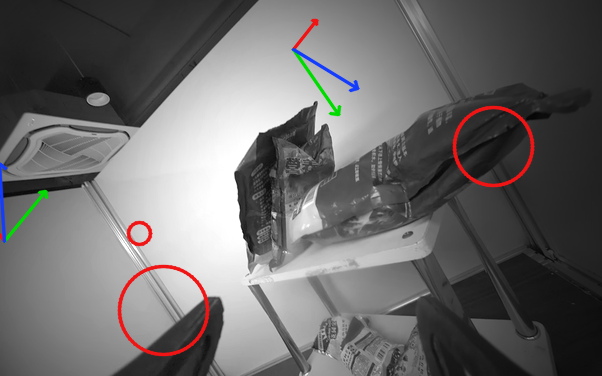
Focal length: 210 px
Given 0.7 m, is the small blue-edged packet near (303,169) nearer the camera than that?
yes

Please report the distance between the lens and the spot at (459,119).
0.154 m

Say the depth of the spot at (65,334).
0.621 m

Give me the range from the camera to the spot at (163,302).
0.846 m

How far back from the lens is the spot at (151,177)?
0.770 m

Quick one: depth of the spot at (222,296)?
0.776 m

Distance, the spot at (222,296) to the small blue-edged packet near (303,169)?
0.657 m

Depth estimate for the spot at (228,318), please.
0.786 m

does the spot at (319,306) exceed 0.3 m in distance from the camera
yes

